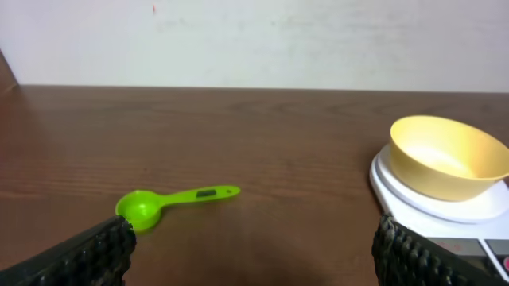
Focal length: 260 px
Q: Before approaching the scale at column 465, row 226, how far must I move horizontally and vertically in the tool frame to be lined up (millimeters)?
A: right: 216 / down: 121
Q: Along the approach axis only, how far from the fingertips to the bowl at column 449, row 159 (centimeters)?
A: 21
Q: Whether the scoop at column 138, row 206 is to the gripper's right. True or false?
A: False
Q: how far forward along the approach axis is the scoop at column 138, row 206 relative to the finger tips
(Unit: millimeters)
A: 157
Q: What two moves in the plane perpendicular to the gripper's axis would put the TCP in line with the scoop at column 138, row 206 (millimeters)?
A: left: 132 / down: 119
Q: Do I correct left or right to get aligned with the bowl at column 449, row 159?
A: right
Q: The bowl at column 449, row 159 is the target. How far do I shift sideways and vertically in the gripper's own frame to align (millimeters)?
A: right: 243 / down: 87
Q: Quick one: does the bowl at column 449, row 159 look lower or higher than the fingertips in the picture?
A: Higher
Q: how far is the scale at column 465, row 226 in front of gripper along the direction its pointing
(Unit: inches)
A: 5
